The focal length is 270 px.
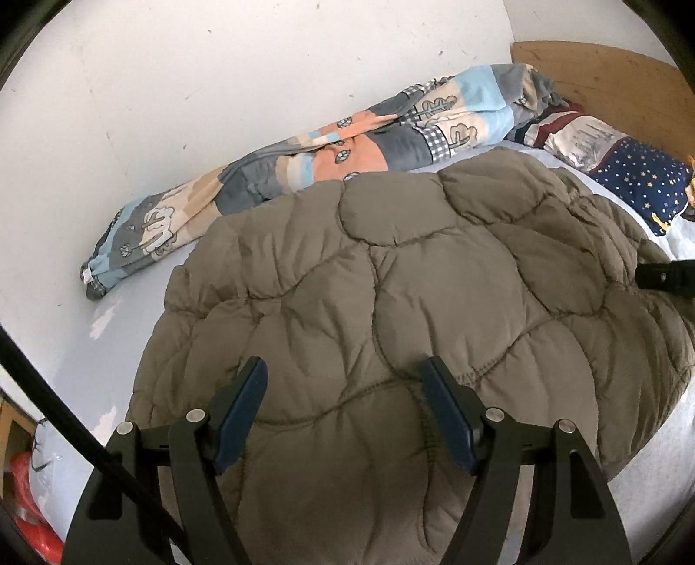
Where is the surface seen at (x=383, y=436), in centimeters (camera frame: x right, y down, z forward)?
(1.7, 6.7, 10.9)

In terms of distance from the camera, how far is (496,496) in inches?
1.55

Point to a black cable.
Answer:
(65, 417)

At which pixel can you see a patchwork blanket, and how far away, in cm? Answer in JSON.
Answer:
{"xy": [339, 144], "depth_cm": 62.6}

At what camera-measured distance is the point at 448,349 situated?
4.81 inches

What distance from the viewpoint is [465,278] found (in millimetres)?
145

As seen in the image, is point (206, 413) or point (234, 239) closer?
point (206, 413)

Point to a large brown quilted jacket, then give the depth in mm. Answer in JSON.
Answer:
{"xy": [391, 313], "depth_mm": 144}

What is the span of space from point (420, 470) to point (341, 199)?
191 mm

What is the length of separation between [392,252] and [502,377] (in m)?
0.102

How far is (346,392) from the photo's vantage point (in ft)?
0.423

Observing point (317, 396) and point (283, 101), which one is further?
point (283, 101)

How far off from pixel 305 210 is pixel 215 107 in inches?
40.38

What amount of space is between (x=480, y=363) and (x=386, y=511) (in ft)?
0.270

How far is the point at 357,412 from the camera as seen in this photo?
121mm

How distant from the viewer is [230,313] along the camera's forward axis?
19.4 cm

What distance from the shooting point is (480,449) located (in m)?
0.060

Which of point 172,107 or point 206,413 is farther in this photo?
point 172,107

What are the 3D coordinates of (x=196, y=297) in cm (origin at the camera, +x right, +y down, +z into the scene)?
(-13.7, 0.6, 21.7)

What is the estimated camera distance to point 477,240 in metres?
0.165
